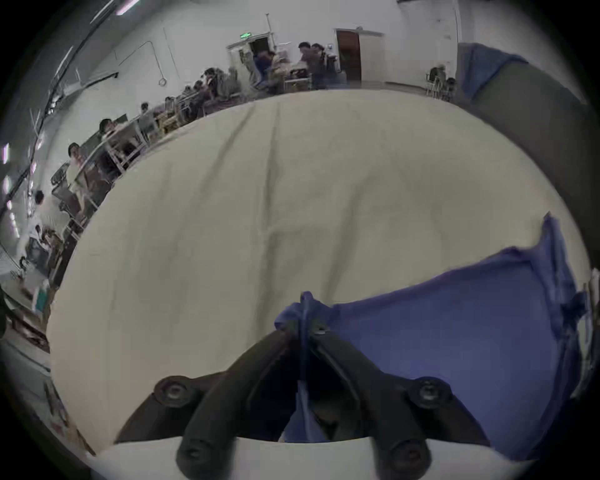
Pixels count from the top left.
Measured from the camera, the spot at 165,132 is 131.6 in away.
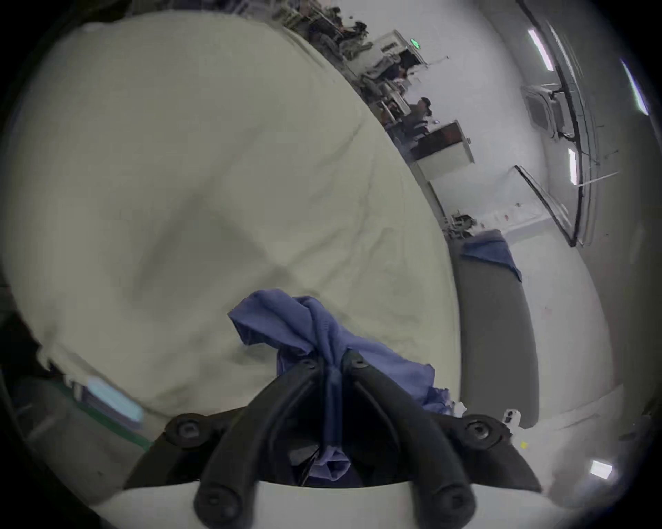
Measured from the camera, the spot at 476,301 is 42.3 in away.
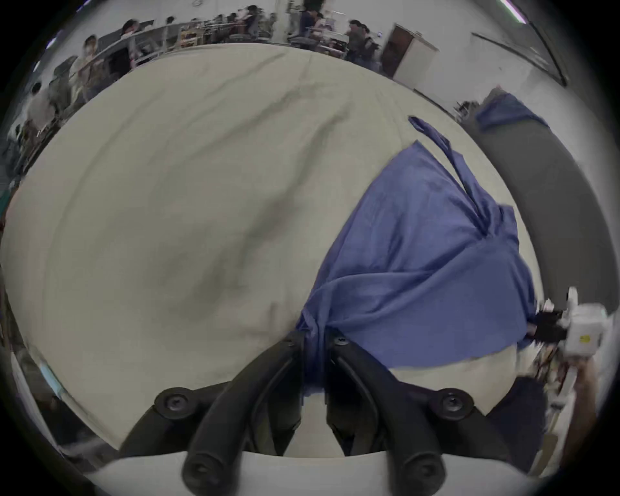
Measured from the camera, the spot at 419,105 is 21.6 in away.
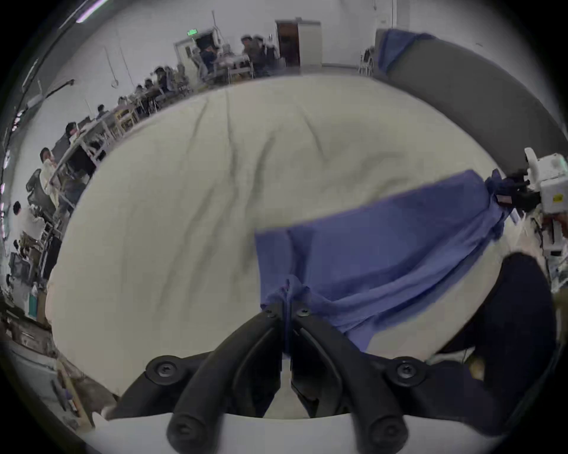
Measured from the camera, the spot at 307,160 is 11.6 in away.
